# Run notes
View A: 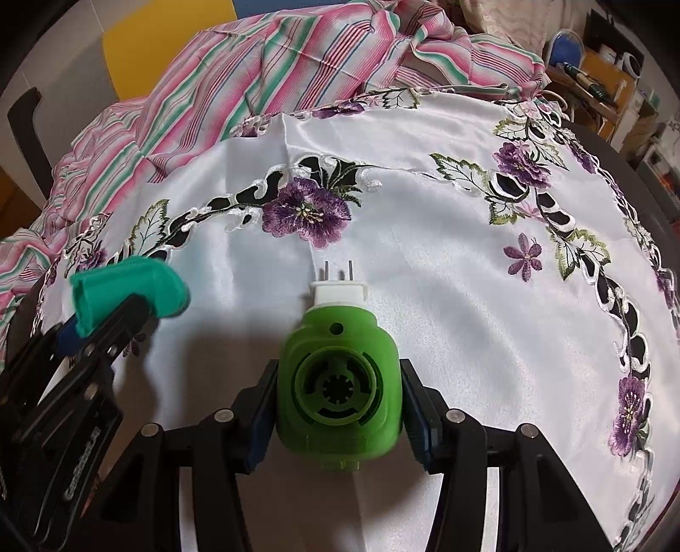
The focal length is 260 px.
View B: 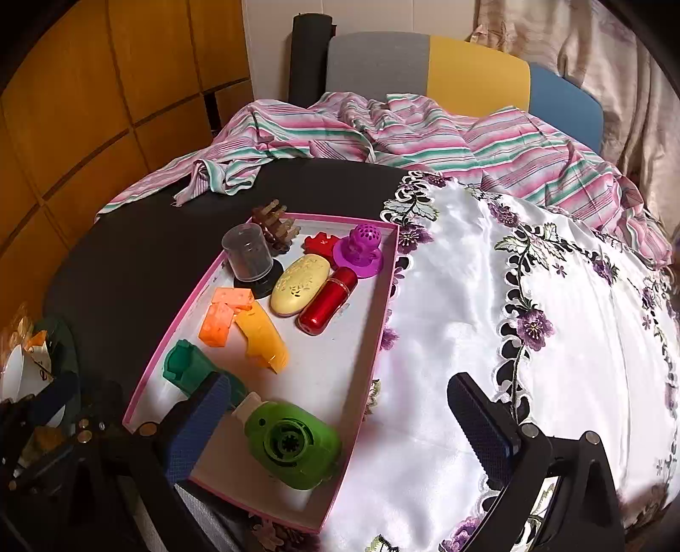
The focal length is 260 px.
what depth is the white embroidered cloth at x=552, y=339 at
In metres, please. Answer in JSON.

{"answer_m": 0.21}

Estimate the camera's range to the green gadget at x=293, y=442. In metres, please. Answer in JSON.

{"answer_m": 0.15}

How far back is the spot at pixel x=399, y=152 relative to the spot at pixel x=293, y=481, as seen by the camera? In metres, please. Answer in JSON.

{"answer_m": 0.42}

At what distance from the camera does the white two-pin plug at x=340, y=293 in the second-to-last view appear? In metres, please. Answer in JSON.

{"answer_m": 0.12}

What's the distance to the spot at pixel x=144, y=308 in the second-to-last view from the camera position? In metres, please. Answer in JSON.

{"answer_m": 0.11}

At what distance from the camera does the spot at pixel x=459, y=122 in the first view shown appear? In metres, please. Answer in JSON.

{"answer_m": 0.20}

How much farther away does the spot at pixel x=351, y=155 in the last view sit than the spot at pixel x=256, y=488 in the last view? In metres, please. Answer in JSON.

{"answer_m": 0.37}

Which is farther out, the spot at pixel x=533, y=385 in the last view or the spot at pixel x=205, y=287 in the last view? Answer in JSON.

{"answer": "spot at pixel x=205, y=287 in the last view"}

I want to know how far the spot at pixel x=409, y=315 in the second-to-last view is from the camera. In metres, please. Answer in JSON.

{"answer_m": 0.13}

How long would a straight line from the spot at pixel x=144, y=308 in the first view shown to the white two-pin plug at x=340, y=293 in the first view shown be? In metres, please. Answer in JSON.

{"answer_m": 0.11}

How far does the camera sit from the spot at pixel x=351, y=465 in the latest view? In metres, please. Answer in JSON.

{"answer_m": 0.16}

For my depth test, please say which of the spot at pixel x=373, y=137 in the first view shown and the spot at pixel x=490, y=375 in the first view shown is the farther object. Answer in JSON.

{"answer": "spot at pixel x=373, y=137 in the first view shown"}

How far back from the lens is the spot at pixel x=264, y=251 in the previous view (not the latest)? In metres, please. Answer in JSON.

{"answer_m": 0.16}

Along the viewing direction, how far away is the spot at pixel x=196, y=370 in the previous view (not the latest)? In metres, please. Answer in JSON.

{"answer_m": 0.13}

